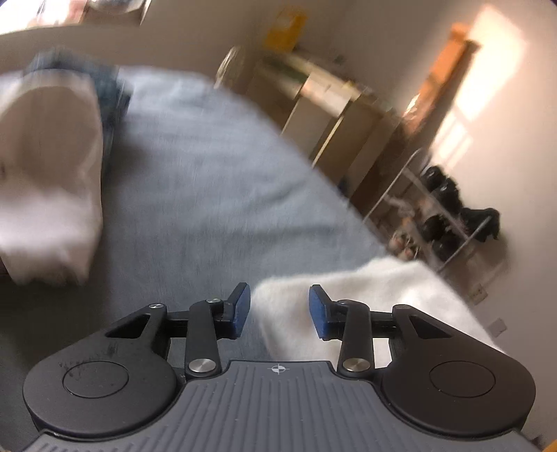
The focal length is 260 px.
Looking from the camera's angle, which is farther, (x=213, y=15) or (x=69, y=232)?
(x=213, y=15)

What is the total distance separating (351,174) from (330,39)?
104.1cm

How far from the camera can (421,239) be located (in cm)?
109.5

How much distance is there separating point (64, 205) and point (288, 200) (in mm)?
313

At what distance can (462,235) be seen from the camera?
3.133 ft

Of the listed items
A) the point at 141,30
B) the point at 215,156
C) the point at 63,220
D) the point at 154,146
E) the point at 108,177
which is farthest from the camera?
the point at 141,30

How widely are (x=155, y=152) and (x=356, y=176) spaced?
1294mm

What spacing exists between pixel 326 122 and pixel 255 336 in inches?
44.66

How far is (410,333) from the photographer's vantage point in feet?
0.237

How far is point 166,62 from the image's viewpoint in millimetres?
1200

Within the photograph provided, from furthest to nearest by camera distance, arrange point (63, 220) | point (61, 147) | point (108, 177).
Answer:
point (108, 177)
point (61, 147)
point (63, 220)

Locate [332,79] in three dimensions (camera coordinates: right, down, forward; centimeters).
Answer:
(25.3, -67.3, 103.5)

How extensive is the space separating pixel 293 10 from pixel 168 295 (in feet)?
5.481

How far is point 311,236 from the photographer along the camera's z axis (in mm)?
359

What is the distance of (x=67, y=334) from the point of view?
0.430ft

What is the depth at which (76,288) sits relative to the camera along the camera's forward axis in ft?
0.523

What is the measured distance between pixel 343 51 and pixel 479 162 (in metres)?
1.134

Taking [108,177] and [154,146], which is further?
[154,146]

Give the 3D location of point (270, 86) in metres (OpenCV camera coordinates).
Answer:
(-0.045, -0.829, 1.381)

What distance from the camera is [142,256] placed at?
21.5 cm

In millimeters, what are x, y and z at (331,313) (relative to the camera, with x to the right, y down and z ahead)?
(22, 36, 100)

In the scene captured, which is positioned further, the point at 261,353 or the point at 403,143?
the point at 403,143

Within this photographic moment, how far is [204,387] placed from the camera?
0.054 meters
